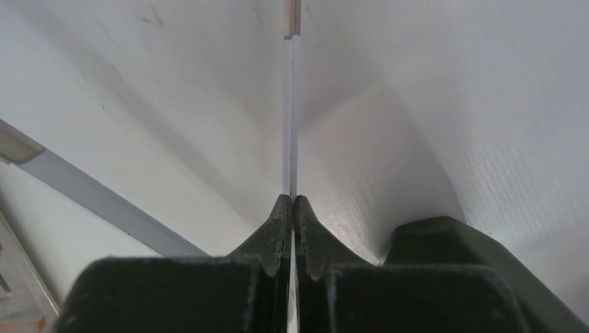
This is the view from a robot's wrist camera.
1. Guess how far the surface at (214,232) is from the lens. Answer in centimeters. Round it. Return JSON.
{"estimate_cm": 20}
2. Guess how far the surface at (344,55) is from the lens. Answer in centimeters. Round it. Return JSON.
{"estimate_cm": 15}
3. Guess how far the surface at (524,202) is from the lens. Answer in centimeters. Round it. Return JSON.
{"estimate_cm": 18}
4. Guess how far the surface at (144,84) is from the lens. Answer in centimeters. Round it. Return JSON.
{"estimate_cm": 16}
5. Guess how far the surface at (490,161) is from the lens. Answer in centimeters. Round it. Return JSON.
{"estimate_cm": 17}
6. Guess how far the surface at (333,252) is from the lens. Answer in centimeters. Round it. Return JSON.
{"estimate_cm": 8}
